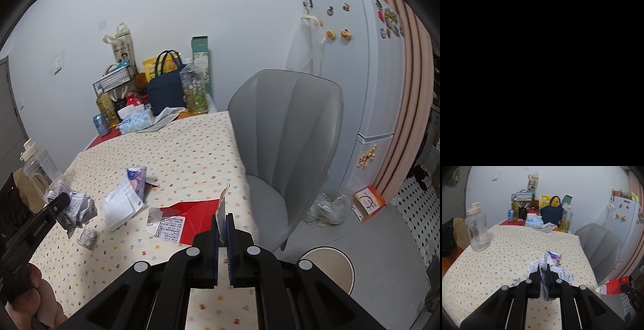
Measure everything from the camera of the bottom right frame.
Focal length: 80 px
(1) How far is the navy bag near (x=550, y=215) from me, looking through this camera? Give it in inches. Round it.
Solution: It's roughly 25 inches from the lens.
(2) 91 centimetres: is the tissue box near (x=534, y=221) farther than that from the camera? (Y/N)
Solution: N
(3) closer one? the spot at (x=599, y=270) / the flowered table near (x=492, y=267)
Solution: The flowered table near (x=492, y=267) is nearer the lens.
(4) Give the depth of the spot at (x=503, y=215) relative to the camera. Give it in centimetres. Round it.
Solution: The camera is 95 centimetres from the spot at (x=503, y=215).
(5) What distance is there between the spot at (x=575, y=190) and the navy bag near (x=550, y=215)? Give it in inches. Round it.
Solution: Close to 23 inches.
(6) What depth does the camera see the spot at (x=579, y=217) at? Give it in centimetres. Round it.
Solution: 95 centimetres, roughly.
